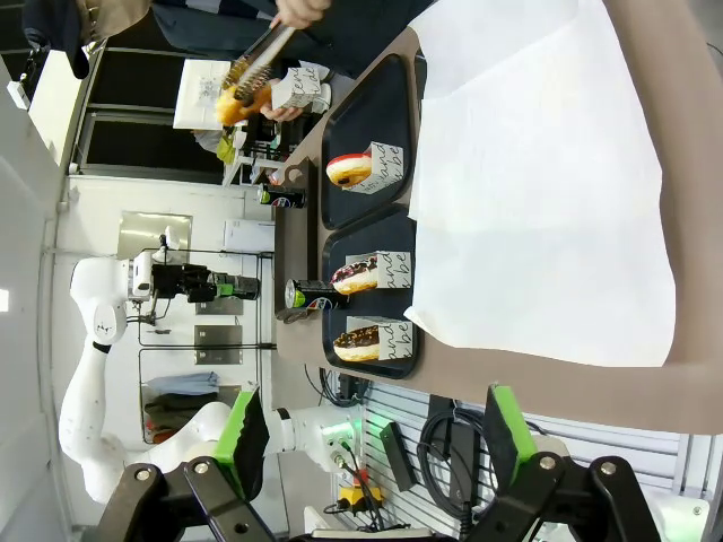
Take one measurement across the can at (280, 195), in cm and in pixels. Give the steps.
Actual span ≈ 11.2 cm
Opposite edges: (259, 193), (304, 199)
Apparent span = sqrt((304 - 259)^2 + (199 - 193)^2) = 45 px
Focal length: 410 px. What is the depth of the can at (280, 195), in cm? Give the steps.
Depth = focal length * actual span / apparent span = 410 * 11.2 / 45 = 102.0 cm
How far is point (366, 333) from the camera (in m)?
0.588
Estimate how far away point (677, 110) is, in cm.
24.4
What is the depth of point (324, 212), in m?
0.889
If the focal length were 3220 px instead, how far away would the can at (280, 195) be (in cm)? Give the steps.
Depth = focal length * actual span / apparent span = 3220 * 11.2 / 45 = 801.4 cm
